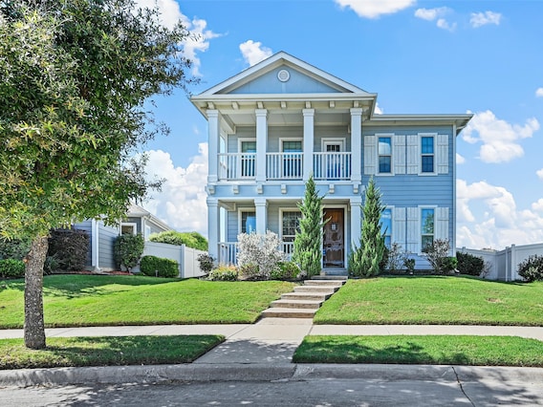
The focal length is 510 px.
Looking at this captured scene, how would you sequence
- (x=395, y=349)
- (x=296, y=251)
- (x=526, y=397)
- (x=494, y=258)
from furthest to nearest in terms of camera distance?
(x=494, y=258), (x=296, y=251), (x=395, y=349), (x=526, y=397)

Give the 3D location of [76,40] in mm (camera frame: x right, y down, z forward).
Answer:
(-2655, -2224, 6979)

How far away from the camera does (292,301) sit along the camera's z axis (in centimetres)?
1208

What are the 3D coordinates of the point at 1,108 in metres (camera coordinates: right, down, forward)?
(-3.37, -1.19, 6.38)

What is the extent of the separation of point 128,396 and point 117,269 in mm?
17253

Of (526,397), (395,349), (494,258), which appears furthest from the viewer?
(494,258)

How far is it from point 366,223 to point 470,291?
14.2 feet

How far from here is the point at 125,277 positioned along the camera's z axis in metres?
17.0

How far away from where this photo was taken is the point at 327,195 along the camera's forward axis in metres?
17.6

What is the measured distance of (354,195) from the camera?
17533 mm

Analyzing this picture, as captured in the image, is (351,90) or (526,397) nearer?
(526,397)

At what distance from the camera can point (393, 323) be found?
33.2 ft

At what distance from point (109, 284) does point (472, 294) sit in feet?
33.0

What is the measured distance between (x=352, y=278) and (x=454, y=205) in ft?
19.8

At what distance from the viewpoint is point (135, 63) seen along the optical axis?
24.4ft

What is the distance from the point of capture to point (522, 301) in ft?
37.9

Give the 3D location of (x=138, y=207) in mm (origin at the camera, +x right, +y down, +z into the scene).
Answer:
(-6910, 222, 26534)

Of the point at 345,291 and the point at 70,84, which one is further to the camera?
the point at 345,291

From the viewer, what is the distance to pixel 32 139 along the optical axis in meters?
6.28

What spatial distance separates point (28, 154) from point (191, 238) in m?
23.9

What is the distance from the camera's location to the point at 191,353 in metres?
7.20

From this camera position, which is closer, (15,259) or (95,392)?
(95,392)

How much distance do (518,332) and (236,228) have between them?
1239 centimetres
